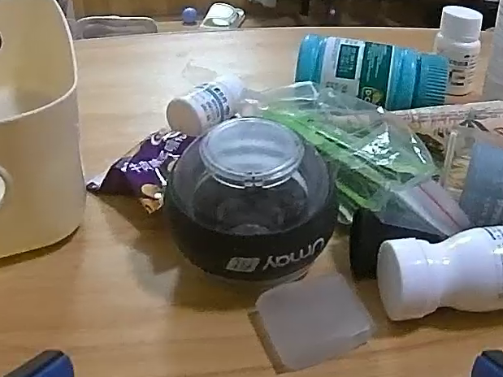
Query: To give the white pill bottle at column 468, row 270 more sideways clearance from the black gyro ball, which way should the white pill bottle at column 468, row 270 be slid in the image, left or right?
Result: right
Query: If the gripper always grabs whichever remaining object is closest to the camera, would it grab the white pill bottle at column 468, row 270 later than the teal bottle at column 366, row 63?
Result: no
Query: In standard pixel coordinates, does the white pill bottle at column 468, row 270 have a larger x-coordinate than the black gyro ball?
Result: yes
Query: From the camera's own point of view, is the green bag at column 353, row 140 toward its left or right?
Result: right
